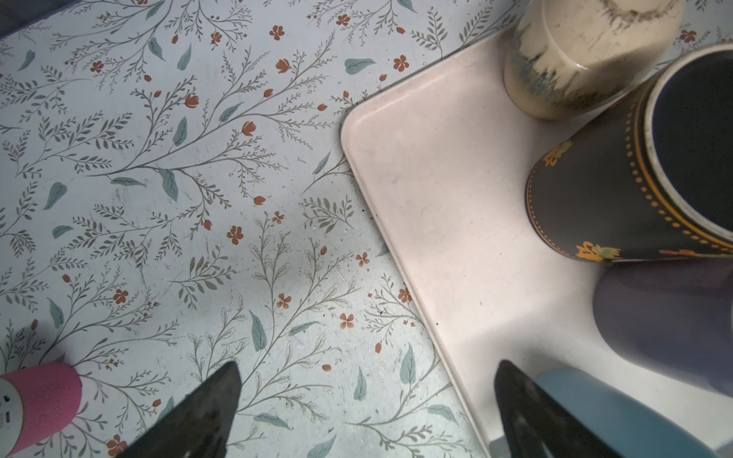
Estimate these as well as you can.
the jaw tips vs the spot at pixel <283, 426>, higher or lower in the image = higher
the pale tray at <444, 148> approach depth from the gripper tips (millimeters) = 194
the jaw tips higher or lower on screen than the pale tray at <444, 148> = lower
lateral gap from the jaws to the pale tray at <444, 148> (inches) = right 3.0
